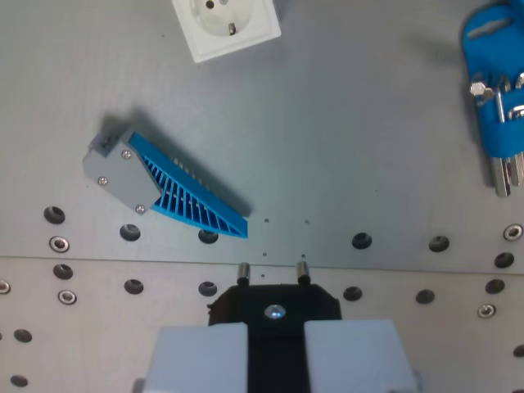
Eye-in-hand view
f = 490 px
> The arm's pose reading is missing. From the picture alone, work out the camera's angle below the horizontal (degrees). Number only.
62
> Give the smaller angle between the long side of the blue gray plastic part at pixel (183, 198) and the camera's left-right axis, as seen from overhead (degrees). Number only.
44
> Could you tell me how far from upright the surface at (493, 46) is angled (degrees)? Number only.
80
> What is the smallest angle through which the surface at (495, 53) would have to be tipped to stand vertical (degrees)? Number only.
79
